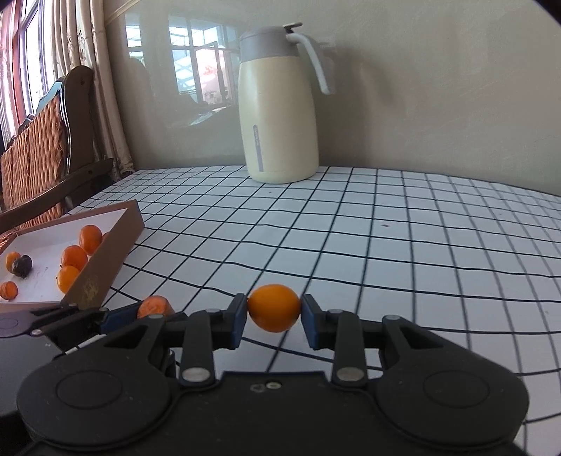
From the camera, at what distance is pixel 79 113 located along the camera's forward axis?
547mm

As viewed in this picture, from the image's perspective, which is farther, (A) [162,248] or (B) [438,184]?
(B) [438,184]

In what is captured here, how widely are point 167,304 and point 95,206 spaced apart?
18.56 inches

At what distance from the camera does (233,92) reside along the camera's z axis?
0.512 metres

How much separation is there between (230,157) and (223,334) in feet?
1.860

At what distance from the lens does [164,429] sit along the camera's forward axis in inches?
1.49

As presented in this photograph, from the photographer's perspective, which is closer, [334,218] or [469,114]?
[334,218]

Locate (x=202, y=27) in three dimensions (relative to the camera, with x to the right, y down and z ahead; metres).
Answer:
(-0.171, -0.491, 0.441)

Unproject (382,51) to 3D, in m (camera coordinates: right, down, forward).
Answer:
(0.195, -0.345, 0.359)

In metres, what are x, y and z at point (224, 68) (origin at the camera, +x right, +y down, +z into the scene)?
(-0.115, -0.379, 0.487)

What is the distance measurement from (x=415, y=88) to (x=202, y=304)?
48.8 centimetres

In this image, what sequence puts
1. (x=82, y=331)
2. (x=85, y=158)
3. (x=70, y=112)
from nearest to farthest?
(x=82, y=331) < (x=70, y=112) < (x=85, y=158)

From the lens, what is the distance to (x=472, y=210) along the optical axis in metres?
0.293

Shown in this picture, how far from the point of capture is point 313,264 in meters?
0.251

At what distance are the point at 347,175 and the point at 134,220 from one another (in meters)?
0.353

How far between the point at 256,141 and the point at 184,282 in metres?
0.261

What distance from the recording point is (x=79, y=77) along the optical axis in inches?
19.82

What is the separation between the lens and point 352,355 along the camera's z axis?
0.214 ft

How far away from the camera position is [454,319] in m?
0.165

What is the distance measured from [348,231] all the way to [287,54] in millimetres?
289

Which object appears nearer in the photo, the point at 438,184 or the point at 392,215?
the point at 392,215

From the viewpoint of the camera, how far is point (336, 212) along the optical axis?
0.333 metres

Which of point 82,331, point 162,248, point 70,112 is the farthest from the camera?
point 70,112
